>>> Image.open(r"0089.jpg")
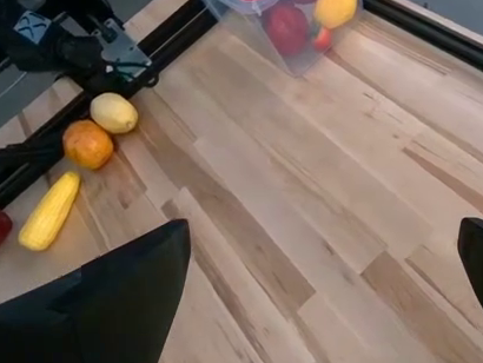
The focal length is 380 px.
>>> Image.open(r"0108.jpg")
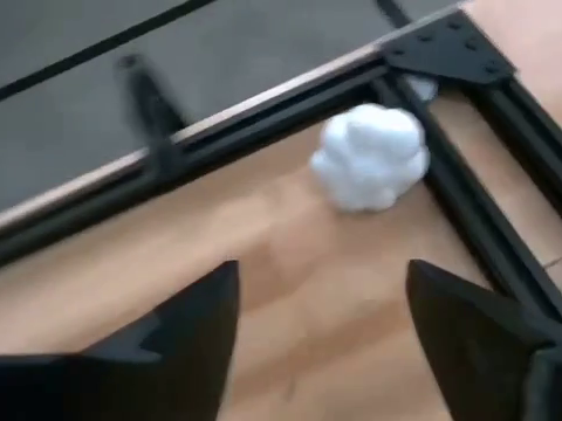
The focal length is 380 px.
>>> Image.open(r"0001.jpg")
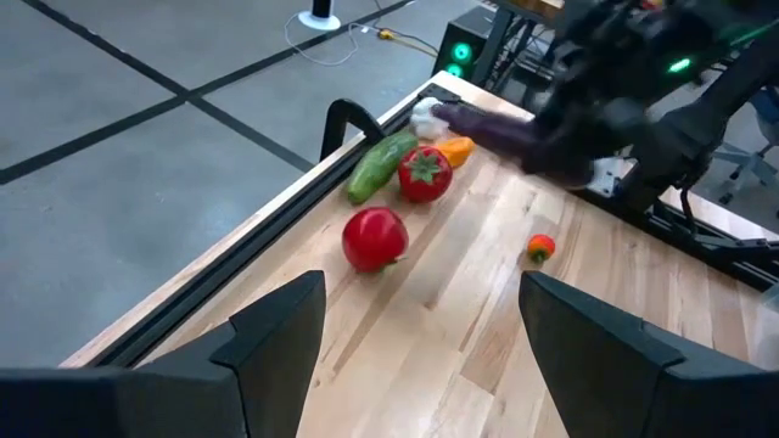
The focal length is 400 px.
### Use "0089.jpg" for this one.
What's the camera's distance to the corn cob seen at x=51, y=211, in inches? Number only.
21.0

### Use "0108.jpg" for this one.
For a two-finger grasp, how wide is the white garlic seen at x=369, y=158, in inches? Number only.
2.3

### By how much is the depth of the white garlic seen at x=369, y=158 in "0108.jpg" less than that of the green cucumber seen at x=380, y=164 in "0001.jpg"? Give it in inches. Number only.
12.2

